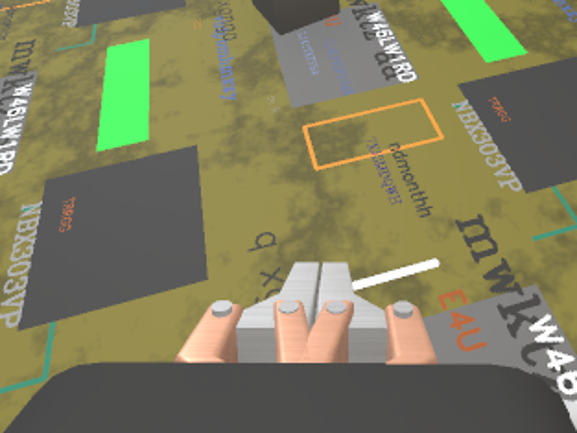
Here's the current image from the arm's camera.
1. I'd like to know the vertical offset, gripper frame, from my fingers' line to the spot at pixel <434, 321>. Round it. Tell me briefly.
Move 3 centimetres down.
2. How far must the arm move sideways so the gripper is aligned with the spot at pixel <434, 321>? Round it. Tell me briefly.
Estimate: 4 centimetres right.
3. how much further forward from the jaw tips to the spot at pixel <434, 321>
Round it. Tell me briefly.
3 centimetres in the pointing direction.
